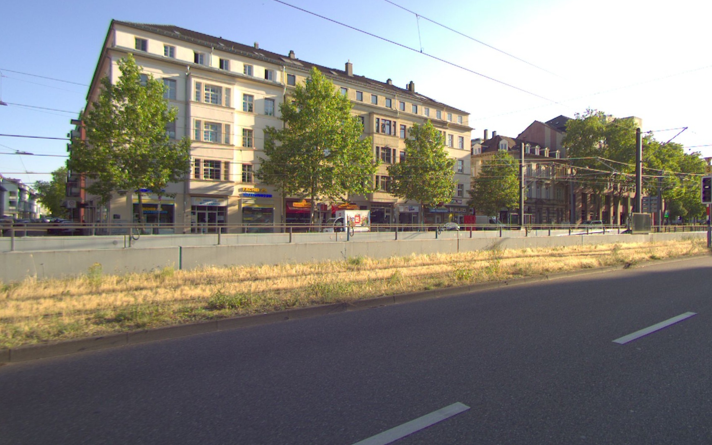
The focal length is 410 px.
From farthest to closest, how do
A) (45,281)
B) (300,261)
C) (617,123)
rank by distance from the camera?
1. (617,123)
2. (300,261)
3. (45,281)

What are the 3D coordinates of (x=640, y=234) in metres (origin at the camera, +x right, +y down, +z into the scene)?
(18.43, 0.73, 27.21)

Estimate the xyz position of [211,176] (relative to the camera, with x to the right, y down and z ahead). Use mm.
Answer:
(-13492, -4076, 37997)

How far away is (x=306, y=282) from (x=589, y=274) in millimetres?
7078

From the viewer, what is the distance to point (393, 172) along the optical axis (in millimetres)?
44942

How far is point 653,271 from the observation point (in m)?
11.2

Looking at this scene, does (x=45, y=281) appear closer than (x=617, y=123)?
Yes

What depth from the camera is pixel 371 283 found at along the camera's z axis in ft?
25.6

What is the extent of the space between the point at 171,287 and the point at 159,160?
956 inches

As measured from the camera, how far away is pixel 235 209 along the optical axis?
40263 millimetres

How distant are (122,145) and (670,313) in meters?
35.3

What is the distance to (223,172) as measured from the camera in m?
39.7

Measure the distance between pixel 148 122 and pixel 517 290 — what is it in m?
28.2

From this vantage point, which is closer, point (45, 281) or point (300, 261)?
point (45, 281)

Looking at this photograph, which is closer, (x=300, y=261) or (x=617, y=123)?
(x=300, y=261)

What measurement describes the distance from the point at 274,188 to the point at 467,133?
33.0 meters

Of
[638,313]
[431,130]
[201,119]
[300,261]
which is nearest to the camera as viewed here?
[638,313]

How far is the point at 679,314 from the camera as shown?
634 cm

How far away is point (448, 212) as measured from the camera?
58.7 meters

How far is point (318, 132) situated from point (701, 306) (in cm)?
3005

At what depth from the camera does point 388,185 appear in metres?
45.5

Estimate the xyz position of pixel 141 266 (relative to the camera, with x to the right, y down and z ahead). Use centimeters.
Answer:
(-469, 92, 892)

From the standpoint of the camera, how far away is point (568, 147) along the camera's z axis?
7286 centimetres
